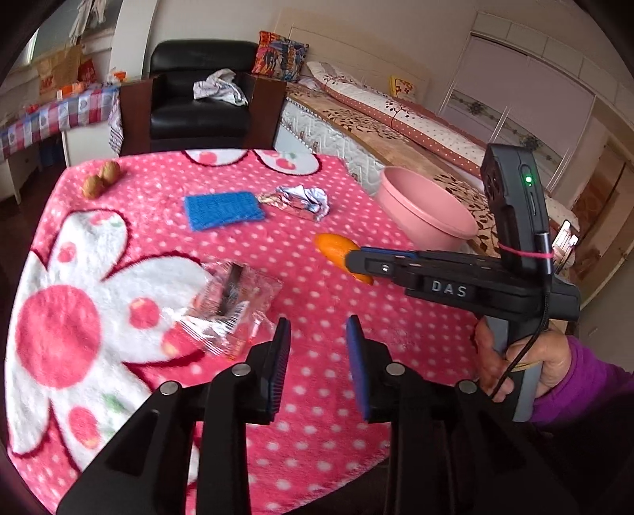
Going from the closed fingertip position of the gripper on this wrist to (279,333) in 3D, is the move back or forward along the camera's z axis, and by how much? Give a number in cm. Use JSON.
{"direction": "back", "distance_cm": 2.5}

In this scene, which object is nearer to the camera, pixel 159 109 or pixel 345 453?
pixel 345 453

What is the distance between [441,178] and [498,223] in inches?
22.44

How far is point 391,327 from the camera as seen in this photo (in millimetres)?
219

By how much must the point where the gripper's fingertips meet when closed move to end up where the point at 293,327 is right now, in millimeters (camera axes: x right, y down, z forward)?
(-20, 19, 63)

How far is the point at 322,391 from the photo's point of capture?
15.9 cm

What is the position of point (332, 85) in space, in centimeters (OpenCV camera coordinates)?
(8.3, -102.9, 116.0)

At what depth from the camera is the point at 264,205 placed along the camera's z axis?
30.0cm

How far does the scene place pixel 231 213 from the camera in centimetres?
25.6

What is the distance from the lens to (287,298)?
0.699 ft

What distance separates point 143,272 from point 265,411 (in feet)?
0.61

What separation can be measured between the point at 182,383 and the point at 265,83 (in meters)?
1.34

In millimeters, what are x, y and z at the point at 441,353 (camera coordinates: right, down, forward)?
(122, 91, 208)

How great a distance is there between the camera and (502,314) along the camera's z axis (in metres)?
0.10

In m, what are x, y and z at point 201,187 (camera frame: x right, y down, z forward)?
(-0.155, -0.098, 0.287)

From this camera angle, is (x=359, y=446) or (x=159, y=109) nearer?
(x=359, y=446)

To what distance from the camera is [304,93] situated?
114.0 cm

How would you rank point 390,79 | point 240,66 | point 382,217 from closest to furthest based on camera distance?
point 382,217 → point 240,66 → point 390,79

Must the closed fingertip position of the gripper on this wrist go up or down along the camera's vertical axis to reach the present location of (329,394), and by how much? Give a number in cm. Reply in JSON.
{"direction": "down", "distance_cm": 6.2}

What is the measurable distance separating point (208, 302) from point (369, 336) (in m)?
0.14

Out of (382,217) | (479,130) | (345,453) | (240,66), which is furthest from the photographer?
(479,130)

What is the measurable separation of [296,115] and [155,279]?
118.3 cm

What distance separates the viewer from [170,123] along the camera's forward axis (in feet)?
2.97

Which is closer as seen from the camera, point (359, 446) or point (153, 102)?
point (359, 446)

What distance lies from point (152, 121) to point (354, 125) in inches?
38.24

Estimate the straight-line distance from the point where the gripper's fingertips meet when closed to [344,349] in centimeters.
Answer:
7.5

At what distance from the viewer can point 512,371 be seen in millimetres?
125
